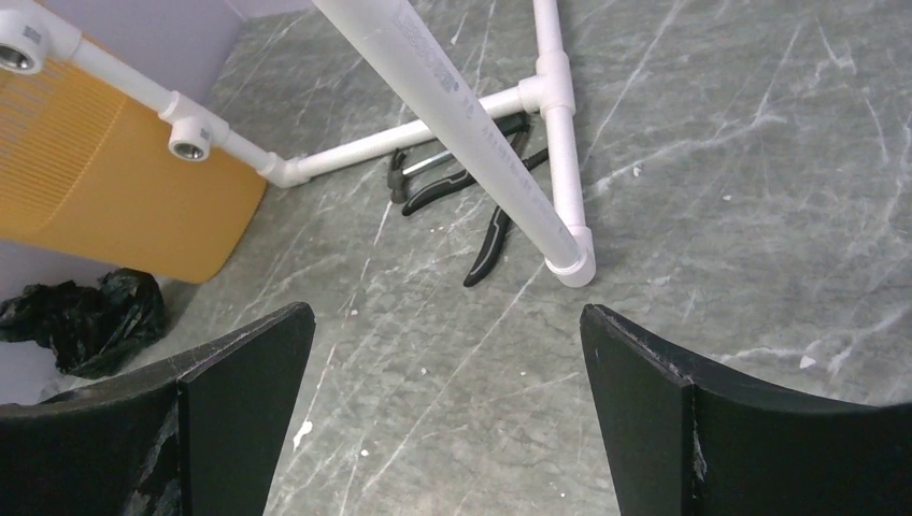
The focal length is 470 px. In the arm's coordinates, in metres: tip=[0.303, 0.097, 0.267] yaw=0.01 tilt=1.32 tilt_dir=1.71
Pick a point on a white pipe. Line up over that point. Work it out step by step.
White pipe: at (381, 26)
Going straight down, the gripper lands at: (608, 403)
Offset right in the image ≈ -0.006 m
Offset up in the image ≈ 0.091 m
Image right, in the arm's axes = (cos(yaw), sin(yaw)) = (cos(0.01), sin(0.01)) = (1.000, 0.010)
Image up, in the arm's axes = (-sin(yaw), cos(yaw)) = (-0.010, 1.000)
Move = offset right × image right + offset up × image up = -0.006 × (1.000, 0.010) + 0.091 × (-0.010, 1.000) = (-0.007, 0.091) m
Goal = tip + move = (0.303, 0.097) + (-0.007, 0.091) = (0.296, 0.188) m
Distance to move = √((-0.007)² + 0.091²) = 0.091 m
Lined up before the move (within 0.02 m)? 0.091 ≥ 0.02, so no
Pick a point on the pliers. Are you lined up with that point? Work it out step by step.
Pliers: at (457, 182)
Going straight down, the gripper lands at: (608, 403)
Offset right in the image ≈ -0.125 m
Offset up in the image ≈ 0.226 m
Image right, in the arm's axes = (cos(yaw), sin(yaw)) = (cos(0.01), sin(0.01)) = (1.000, 0.010)
Image up, in the arm's axes = (-sin(yaw), cos(yaw)) = (-0.010, 1.000)
Move = offset right × image right + offset up × image up = -0.125 × (1.000, 0.010) + 0.226 × (-0.010, 1.000) = (-0.127, 0.225) m
Goal = tip + move = (0.303, 0.097) + (-0.127, 0.225) = (0.176, 0.322) m
Distance to move = √((-0.127)² + 0.225²) = 0.258 m
Lined up (within 0.02 m)? 0.258 ≥ 0.02, so no
